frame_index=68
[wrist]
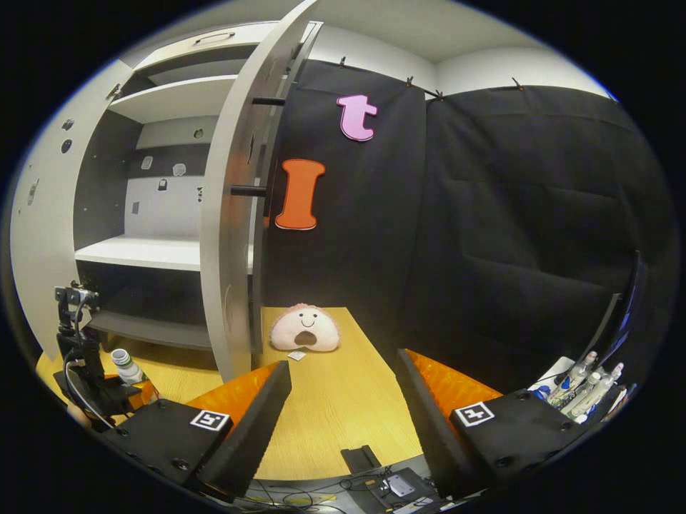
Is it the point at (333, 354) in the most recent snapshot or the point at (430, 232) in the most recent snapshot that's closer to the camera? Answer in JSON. {"estimate": "point at (333, 354) in the most recent snapshot"}
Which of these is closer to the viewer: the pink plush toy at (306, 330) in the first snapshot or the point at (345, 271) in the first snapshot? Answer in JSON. {"estimate": "pink plush toy at (306, 330) in the first snapshot"}
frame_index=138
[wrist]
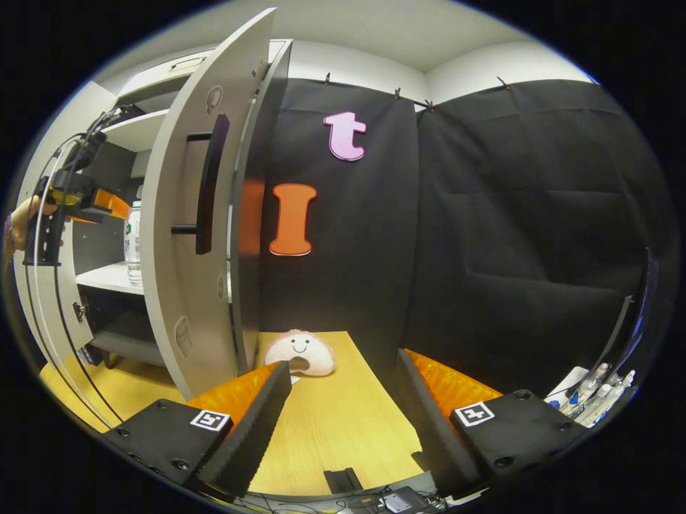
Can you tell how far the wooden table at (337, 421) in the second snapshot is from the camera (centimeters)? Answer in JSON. {"estimate_cm": 42}
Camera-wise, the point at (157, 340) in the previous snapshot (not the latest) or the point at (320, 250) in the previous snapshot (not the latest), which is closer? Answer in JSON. {"estimate": "point at (157, 340) in the previous snapshot (not the latest)"}
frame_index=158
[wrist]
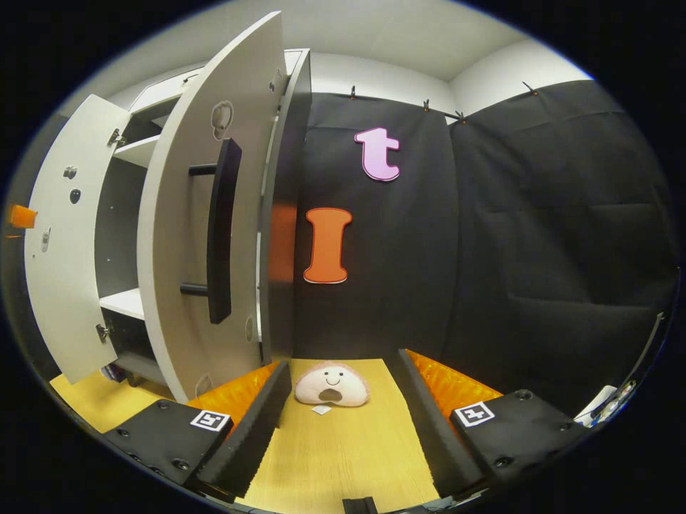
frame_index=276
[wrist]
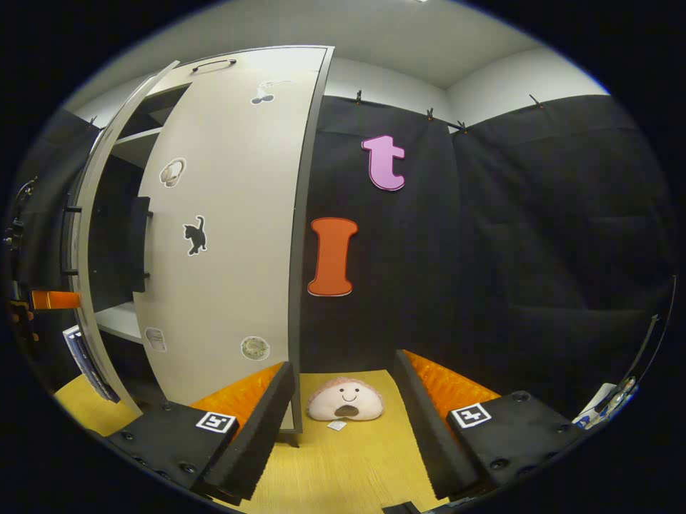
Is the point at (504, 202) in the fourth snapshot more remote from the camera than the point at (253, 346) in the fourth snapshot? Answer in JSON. {"estimate": true}
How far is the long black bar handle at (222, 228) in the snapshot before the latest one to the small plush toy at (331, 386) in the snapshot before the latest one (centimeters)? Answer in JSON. {"estimate_cm": 59}
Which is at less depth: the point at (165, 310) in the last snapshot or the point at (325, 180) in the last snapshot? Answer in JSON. {"estimate": "point at (165, 310) in the last snapshot"}
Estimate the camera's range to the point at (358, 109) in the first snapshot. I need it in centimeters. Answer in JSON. {"estimate_cm": 84}
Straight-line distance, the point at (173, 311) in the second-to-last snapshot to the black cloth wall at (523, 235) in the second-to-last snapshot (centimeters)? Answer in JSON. {"estimate_cm": 97}
